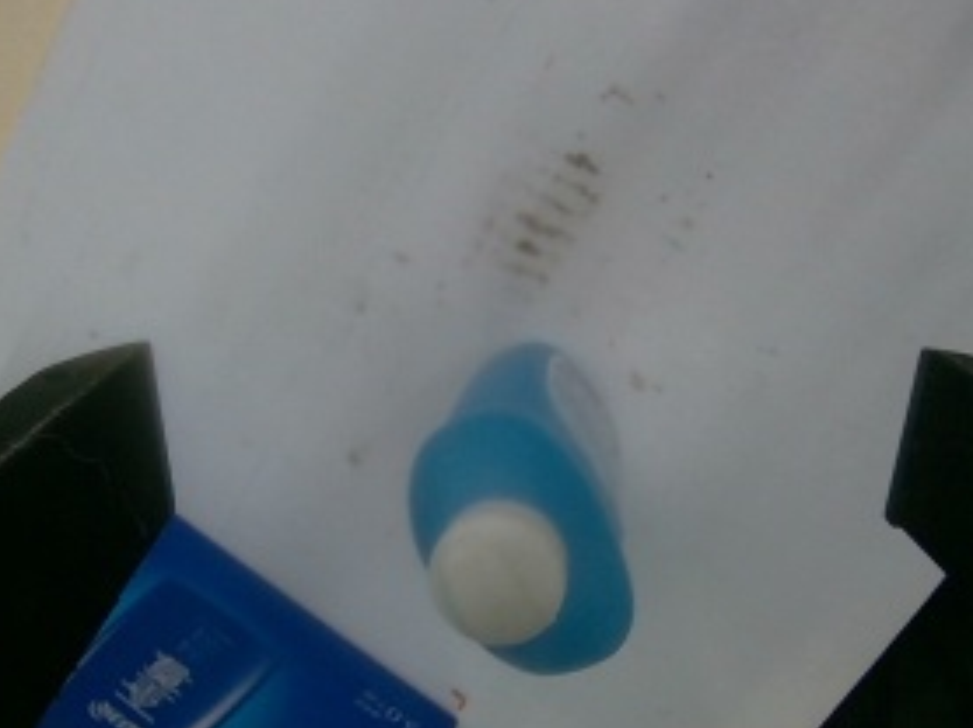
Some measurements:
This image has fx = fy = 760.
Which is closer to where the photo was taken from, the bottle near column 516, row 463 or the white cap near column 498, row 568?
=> the white cap
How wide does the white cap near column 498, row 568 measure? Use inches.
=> 1.2 in
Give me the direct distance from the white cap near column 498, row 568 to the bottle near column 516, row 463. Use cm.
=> 3.4 cm
